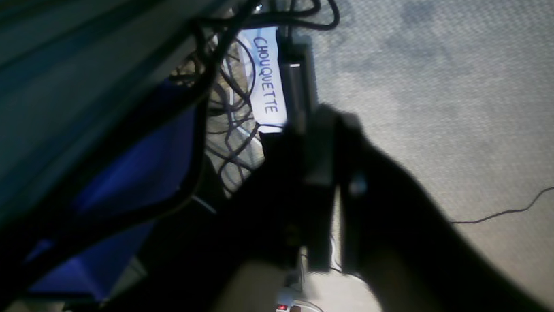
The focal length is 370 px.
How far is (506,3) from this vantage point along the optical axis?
0.470m

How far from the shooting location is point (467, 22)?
1.610ft

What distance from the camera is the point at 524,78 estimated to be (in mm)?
518

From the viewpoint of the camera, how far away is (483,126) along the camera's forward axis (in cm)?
57.0

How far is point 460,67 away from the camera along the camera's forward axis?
1.721ft

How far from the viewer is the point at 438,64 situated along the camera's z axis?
0.528 m

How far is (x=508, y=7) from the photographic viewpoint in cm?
47.2

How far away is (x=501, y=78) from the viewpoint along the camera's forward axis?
52.3cm

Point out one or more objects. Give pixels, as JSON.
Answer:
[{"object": "white label reading CHOUQUETTE", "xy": [270, 81]}]
